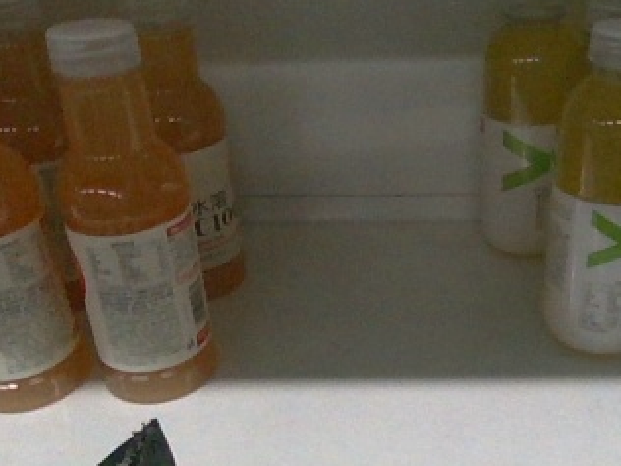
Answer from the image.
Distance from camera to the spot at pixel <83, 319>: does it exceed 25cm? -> Yes.
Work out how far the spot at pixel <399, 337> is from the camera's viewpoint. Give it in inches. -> 18.7in.
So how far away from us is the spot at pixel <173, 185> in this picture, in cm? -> 40.5cm.
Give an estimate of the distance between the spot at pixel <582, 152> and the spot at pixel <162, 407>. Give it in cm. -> 26.1cm.
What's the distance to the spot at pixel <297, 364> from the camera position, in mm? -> 462mm.
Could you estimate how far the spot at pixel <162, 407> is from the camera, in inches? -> 17.2in.
